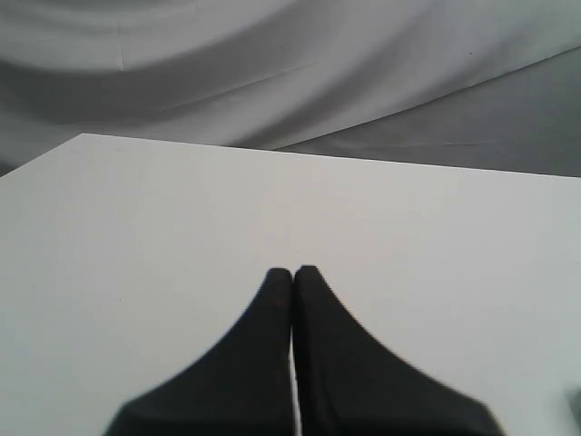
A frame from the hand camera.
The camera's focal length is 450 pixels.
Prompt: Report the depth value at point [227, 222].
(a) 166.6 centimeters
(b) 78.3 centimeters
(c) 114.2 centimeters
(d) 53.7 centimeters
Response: (d) 53.7 centimeters

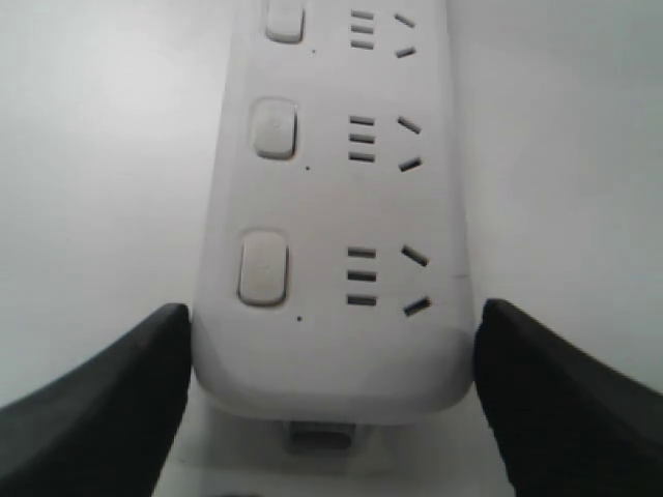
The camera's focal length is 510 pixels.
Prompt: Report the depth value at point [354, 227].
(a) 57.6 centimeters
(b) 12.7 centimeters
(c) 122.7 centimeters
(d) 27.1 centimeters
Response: (b) 12.7 centimeters

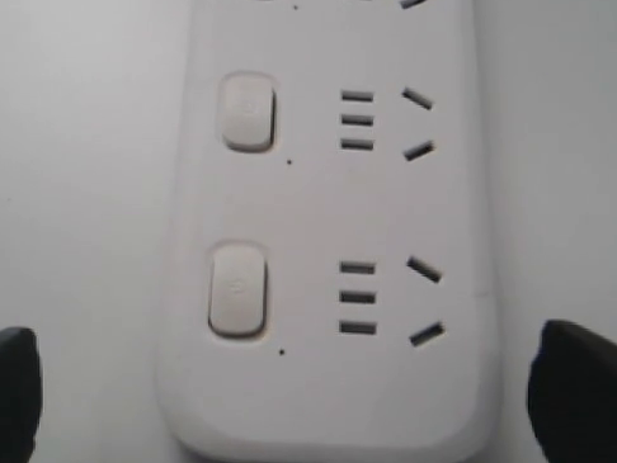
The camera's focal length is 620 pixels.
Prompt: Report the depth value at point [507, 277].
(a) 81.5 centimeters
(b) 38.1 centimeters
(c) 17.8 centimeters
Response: (c) 17.8 centimeters

